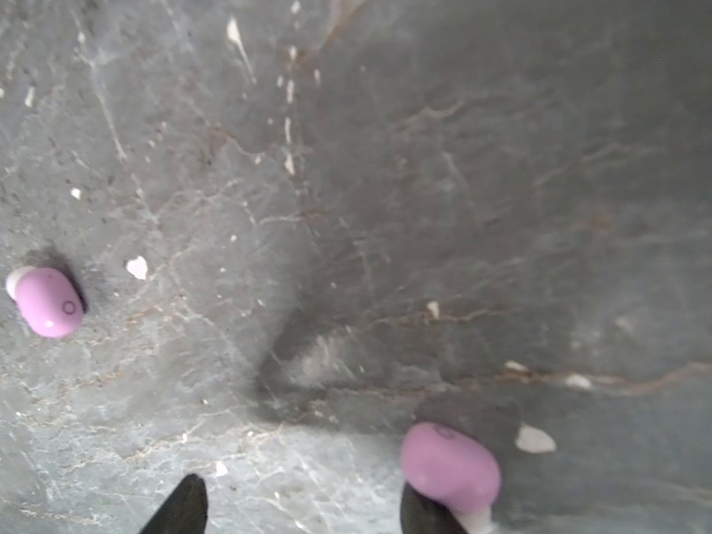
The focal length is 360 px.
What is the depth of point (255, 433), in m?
0.114
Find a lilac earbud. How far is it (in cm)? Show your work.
Location: (43, 292)
Edge pixels: (26, 267), (68, 333)
Size in pixels = sqrt((68 - 26)^2 + (333 - 267)^2) = 78 px
Actual size: about 2.4 cm
Distance = focal length * actual size / size in pixels = 360 * 2.4 / 78 = 11.1 cm
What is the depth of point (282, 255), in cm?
8.8
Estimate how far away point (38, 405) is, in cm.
15.9
